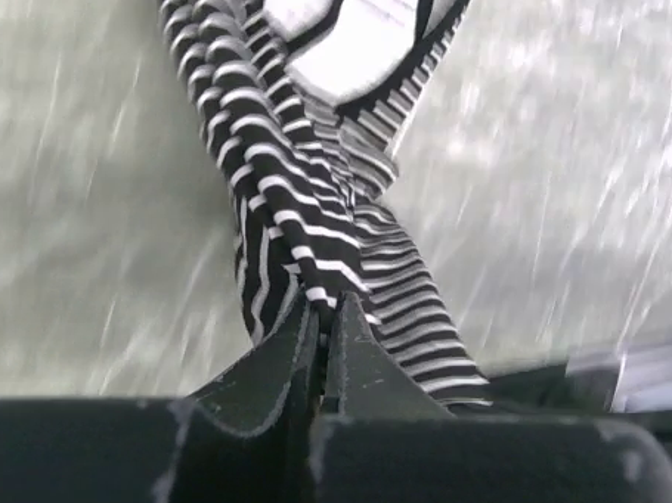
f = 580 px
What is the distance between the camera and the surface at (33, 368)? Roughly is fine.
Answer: About 28 centimetres
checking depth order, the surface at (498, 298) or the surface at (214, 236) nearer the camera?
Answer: The surface at (214, 236)
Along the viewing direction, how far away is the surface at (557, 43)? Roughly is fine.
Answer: About 42 centimetres
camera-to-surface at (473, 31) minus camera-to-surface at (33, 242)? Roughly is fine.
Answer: About 11 centimetres
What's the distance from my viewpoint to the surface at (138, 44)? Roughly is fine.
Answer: About 26 centimetres
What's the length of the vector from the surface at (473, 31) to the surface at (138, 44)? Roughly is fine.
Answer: About 21 centimetres
